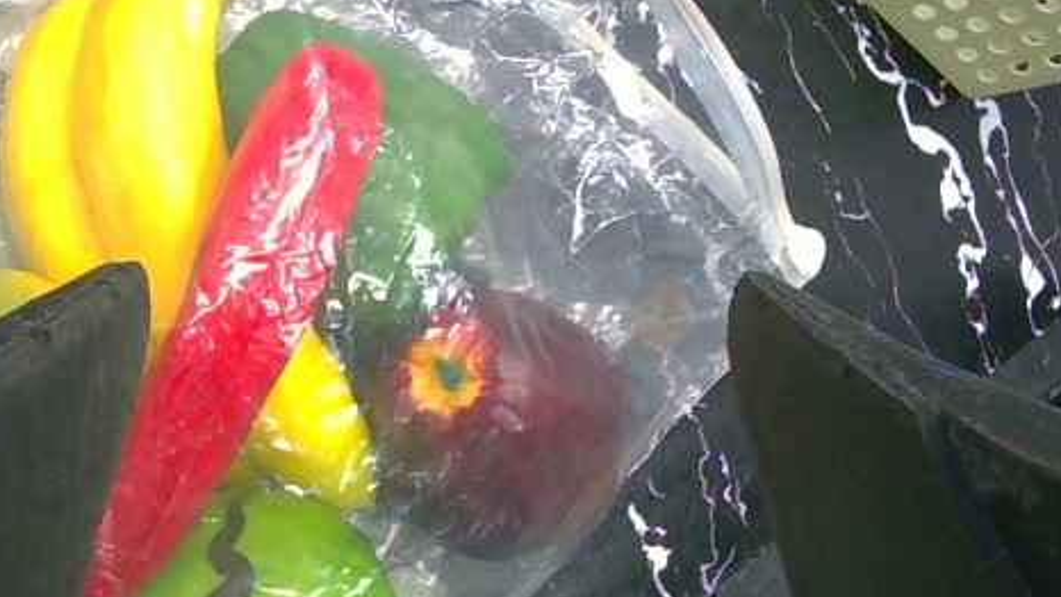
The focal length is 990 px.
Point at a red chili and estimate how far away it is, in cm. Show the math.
Pixel: (301, 158)
Opposite edges: (133, 594), (345, 50)
Span in the image = √((345 - 133)² + (594 - 50)²) = 584 px
Real span ≈ 13.0 cm
Distance = focal length · real span / span in the image = 990 · 13.0 / 584 = 22.0 cm
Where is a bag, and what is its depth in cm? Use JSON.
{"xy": [563, 217], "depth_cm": 29.4}
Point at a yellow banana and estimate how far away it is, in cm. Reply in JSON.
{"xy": [46, 210], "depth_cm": 23.9}
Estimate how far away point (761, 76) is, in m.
0.40
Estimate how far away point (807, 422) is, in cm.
11.7
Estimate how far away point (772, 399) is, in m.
0.13
